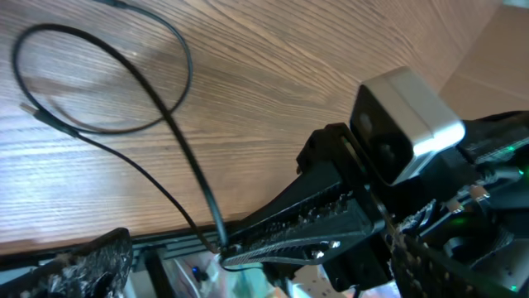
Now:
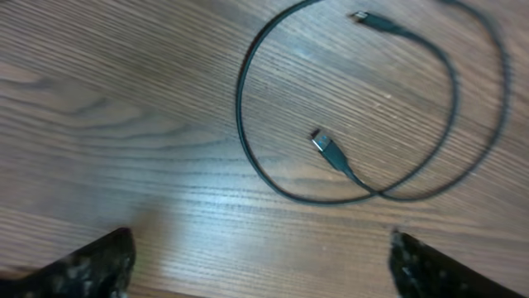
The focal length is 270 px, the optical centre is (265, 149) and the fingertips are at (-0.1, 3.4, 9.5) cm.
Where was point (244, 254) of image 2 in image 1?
[48, 194]
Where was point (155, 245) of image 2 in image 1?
out of view
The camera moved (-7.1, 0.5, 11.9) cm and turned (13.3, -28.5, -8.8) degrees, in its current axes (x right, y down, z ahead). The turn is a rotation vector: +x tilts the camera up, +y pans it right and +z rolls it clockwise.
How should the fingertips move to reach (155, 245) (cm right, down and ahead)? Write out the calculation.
Same point in image 1: out of view, so can't triangulate
Depth by eye ~ 25.4 cm
Right of the camera = (x - centre x) * depth / focal length = (155 - 265) * 25.4 / 270 = -10.3 cm
Down from the camera = (y - centre y) * depth / focal length = (245 - 149) * 25.4 / 270 = 9.0 cm
From the fingertips = (right, down, depth) - fingertips = (-10.3, 9.0, 25.4) - (-0.1, 3.4, 9.5) = (-10.2, 5.6, 15.9) cm
Is that point where the fingertips would close? no
